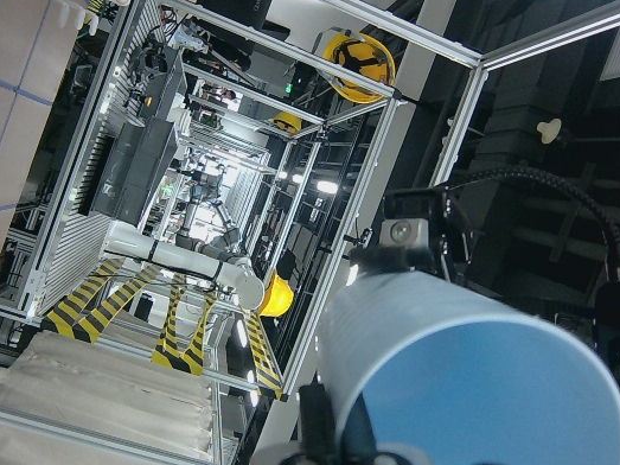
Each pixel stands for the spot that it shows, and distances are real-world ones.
distance between point [163, 462] and point [74, 319]: 0.80 metres
depth reading for point [458, 261]: 0.27 metres
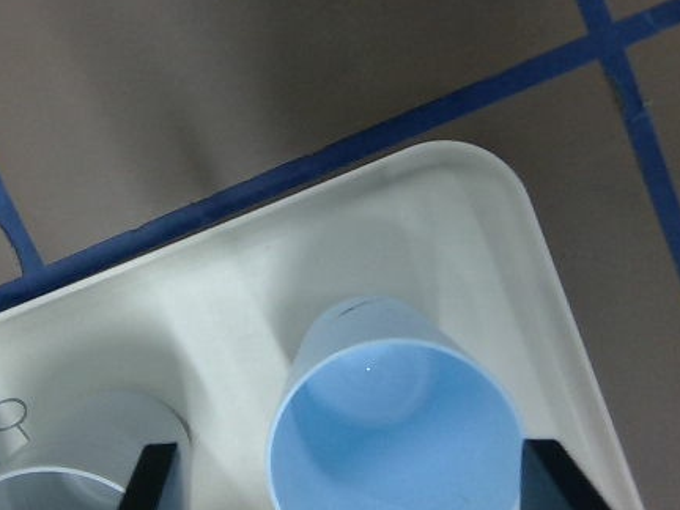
distance between point [84, 471] and point [546, 376]: 0.19 metres
depth reading for point [611, 71]: 0.28 metres
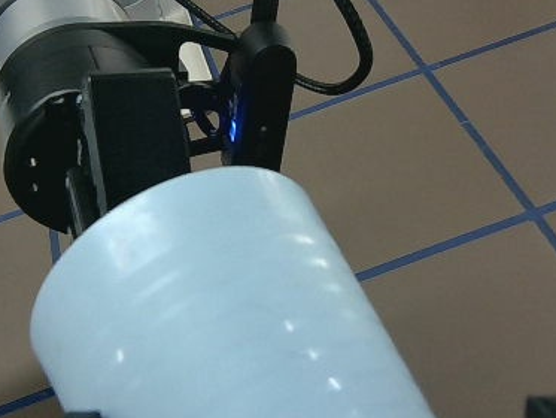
distance between point [377, 393] and point [529, 411]: 0.03 metres
depth reading for point [225, 394]: 0.13 metres
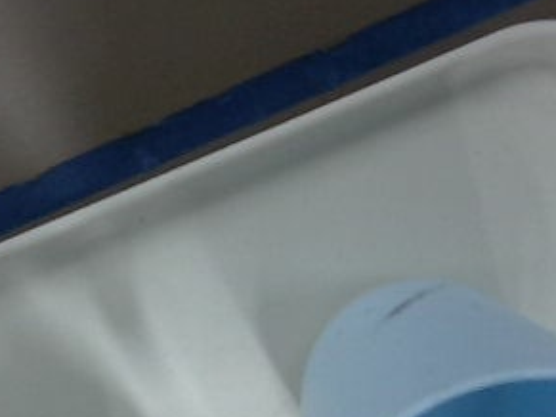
distance between point [470, 385] and point [281, 379]: 0.09 metres
depth reading for point [281, 379]: 0.22 metres
